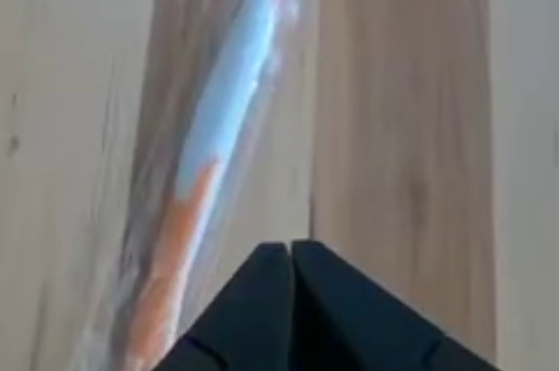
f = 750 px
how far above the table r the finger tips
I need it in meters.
I'd estimate 0.066m.
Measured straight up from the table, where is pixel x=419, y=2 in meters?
It's 0.000m up.
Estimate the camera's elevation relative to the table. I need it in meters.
It's 0.176m up.
